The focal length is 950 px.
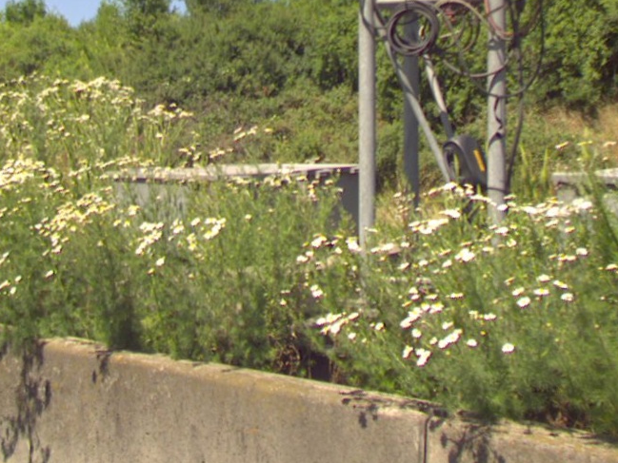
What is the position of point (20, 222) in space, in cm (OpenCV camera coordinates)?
(-111, -3, 355)

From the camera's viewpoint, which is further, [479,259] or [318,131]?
[318,131]

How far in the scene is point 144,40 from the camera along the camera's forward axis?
1516 inches

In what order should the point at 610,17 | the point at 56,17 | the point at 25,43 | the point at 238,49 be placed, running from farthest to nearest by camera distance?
the point at 56,17 > the point at 25,43 > the point at 238,49 > the point at 610,17

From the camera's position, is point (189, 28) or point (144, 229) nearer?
point (144, 229)

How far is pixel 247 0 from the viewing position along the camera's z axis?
35.4 metres

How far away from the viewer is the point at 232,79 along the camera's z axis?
3249 centimetres

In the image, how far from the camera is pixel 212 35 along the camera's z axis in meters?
35.9

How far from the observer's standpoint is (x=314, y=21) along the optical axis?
3178 centimetres

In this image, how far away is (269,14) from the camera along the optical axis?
35.2m

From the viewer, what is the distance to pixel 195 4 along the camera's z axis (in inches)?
1519

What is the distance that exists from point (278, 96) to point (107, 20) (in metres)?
16.0

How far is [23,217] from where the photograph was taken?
3445 mm

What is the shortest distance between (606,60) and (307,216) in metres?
25.7

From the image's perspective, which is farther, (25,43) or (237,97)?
(25,43)

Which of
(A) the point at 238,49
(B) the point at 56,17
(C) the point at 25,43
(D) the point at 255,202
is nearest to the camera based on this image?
(D) the point at 255,202

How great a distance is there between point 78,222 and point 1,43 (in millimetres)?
41082

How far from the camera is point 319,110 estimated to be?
3099 cm

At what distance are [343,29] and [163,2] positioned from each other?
11.2m

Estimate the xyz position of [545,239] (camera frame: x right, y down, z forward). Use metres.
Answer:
(0.65, 0.01, 2.85)

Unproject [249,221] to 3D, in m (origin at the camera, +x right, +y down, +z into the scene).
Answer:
(-0.19, -0.03, 3.04)

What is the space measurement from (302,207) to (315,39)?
31.3 m

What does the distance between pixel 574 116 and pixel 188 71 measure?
1385 centimetres
